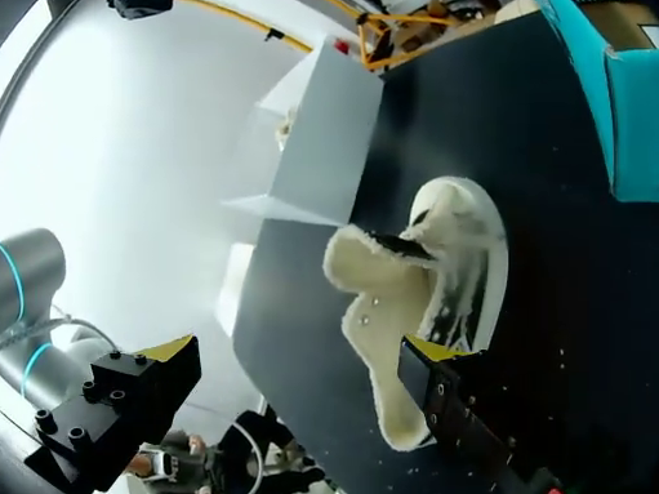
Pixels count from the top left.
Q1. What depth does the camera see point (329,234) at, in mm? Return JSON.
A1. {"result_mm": 469}

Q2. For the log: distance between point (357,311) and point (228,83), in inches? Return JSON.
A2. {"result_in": 69.3}

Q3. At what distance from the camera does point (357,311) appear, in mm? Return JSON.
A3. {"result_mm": 221}

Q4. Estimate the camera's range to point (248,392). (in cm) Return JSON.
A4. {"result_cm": 165.7}

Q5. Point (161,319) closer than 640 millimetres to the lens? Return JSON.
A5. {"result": false}

